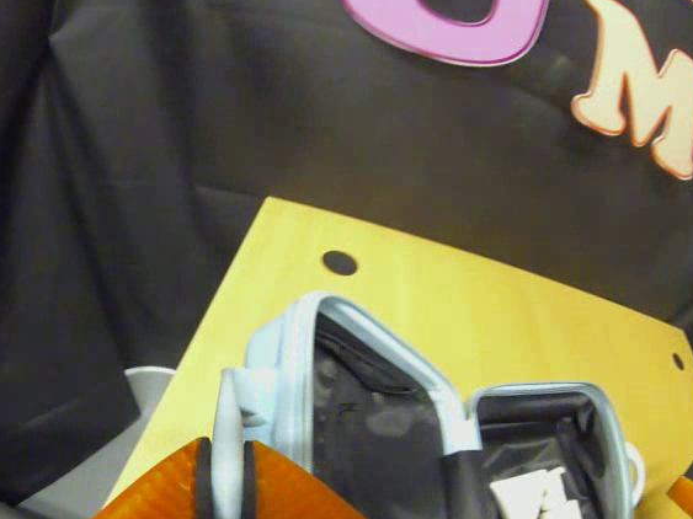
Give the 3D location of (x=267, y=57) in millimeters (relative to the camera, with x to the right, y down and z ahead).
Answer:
(-87, -318, 471)

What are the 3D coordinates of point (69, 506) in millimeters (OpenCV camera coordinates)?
(-590, 662, 568)

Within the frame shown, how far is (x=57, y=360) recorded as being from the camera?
56.7 centimetres

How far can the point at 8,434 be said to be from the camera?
1.574ft

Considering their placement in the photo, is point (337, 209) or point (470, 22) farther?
point (337, 209)

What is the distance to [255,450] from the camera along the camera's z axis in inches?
4.67

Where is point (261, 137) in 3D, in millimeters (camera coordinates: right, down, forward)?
(-120, -213, 564)

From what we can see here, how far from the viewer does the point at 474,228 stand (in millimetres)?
652

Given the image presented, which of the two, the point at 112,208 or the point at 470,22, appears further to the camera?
the point at 112,208

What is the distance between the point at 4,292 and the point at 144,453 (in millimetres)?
423

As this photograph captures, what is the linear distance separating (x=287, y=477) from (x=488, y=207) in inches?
23.66

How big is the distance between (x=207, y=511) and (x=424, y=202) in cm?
59.8

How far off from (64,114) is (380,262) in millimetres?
551

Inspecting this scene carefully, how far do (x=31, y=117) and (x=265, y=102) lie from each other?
35.2cm

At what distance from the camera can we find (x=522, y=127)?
0.514 meters

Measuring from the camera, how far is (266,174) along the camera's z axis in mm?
611

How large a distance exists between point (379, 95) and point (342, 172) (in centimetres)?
15.3

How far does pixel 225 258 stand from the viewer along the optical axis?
0.718m

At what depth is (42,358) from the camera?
1.757 ft

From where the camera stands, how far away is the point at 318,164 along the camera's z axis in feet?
1.954
